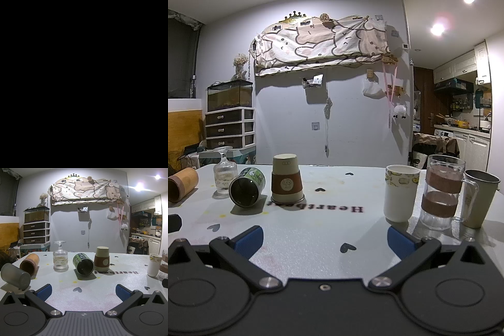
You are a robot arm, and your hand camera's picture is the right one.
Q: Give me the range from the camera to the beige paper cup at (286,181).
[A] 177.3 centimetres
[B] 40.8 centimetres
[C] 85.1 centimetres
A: B
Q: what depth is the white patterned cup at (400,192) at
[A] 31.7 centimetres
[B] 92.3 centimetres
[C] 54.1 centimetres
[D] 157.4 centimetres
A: A
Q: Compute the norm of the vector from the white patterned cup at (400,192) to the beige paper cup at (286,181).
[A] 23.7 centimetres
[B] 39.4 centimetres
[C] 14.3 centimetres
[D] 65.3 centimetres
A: A
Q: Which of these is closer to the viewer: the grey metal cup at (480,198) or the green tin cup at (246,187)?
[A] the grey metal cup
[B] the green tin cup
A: A
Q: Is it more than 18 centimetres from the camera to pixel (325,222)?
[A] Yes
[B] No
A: A
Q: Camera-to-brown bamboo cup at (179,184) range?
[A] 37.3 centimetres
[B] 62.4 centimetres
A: A
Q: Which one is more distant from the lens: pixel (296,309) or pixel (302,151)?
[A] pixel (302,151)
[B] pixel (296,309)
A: A
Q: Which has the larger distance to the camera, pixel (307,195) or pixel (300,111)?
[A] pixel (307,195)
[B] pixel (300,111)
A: B
